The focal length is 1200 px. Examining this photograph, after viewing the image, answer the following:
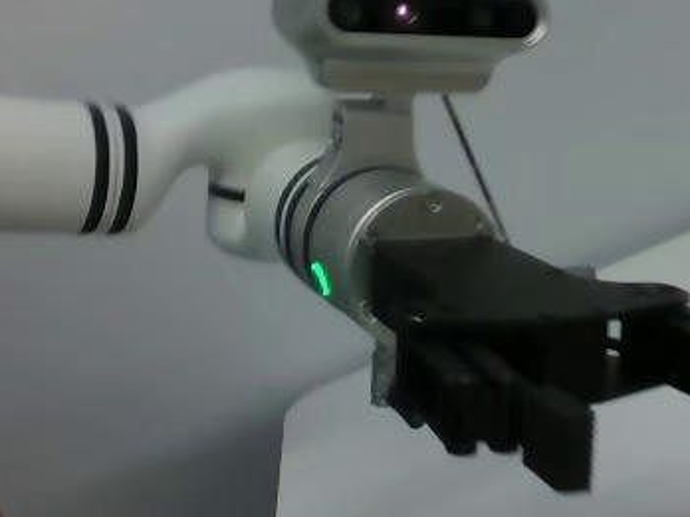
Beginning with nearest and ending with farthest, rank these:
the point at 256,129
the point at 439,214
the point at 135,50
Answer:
the point at 439,214, the point at 256,129, the point at 135,50

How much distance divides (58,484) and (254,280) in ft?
0.656

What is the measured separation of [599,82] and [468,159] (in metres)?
0.104

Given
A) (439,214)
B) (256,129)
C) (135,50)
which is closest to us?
(439,214)

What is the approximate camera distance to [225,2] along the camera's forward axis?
76.8cm

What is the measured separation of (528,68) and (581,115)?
5.1cm

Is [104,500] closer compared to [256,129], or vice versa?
[256,129]

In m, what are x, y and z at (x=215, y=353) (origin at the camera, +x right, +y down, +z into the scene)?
(-0.089, 0.065, 0.847)

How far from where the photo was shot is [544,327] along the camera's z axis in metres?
0.360

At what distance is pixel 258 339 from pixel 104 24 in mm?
236

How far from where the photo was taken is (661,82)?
807 millimetres

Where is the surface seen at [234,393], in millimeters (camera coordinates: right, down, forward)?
(-76, 94, 857)

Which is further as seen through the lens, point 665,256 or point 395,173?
point 665,256

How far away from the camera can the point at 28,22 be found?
0.765 meters

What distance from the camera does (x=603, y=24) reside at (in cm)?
79.3

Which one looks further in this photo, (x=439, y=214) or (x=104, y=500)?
(x=104, y=500)

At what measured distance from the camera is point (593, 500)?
0.574 meters

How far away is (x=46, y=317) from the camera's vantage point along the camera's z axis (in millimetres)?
833

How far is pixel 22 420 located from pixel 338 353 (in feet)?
0.713

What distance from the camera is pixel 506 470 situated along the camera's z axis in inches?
24.96

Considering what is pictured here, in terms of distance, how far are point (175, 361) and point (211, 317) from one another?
0.040 metres

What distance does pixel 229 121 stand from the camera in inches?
21.10

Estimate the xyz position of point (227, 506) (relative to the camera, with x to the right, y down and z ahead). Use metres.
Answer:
(-0.083, 0.176, 0.885)
